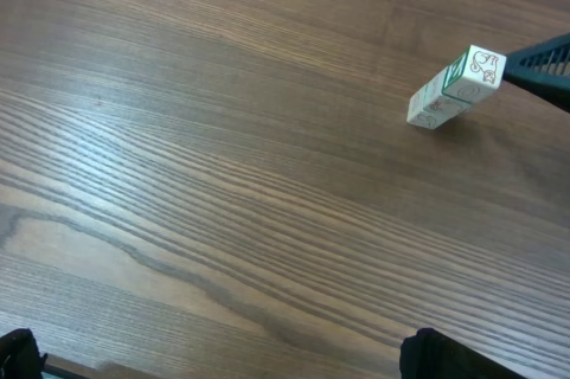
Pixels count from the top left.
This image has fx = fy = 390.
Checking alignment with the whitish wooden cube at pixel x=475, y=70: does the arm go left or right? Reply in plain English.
Hmm, right.
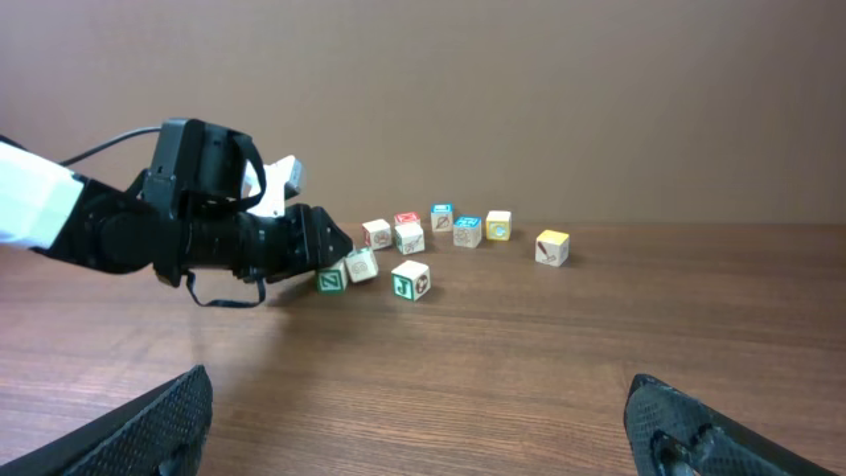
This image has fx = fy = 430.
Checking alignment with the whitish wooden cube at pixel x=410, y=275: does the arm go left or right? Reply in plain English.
Hmm, left.
